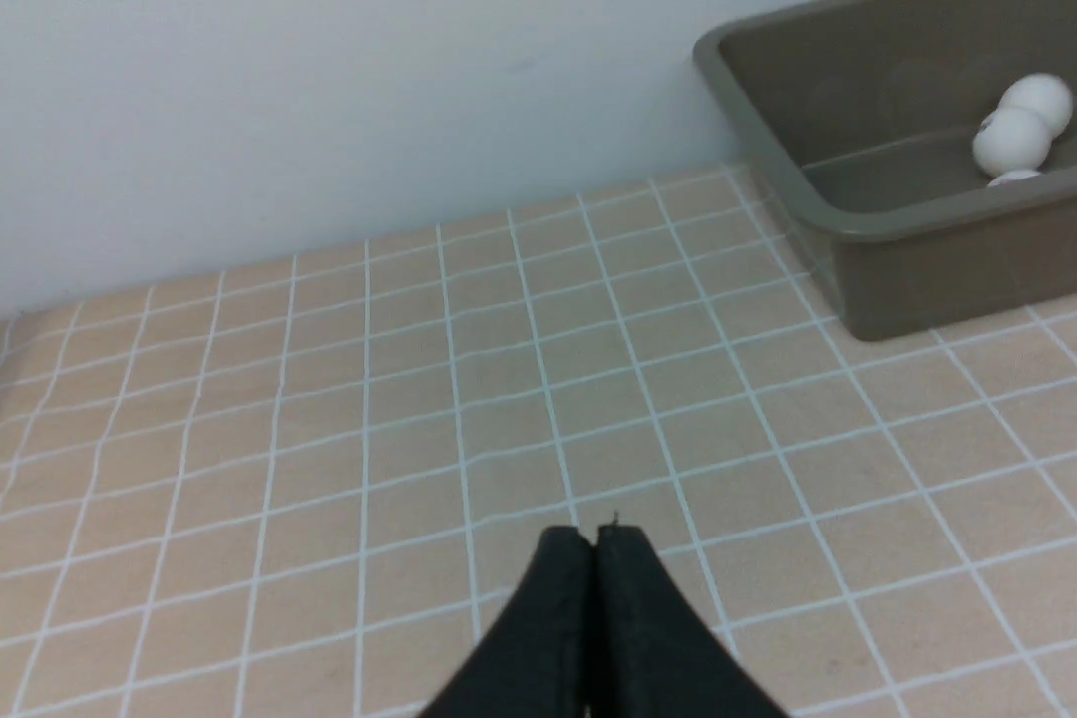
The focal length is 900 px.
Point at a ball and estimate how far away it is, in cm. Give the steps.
Pixel: (1037, 93)
Endpoints: (1014, 83), (1071, 115)
Apparent size = sqrt((1071 - 1014)^2 + (115 - 83)^2) = 65 px
True size: about 3.6 cm
Depth = focal length * true size / apparent size = 900 * 3.6 / 65 = 49.8 cm
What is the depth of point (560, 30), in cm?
53.7
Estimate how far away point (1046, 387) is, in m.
0.405
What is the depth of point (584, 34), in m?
0.541
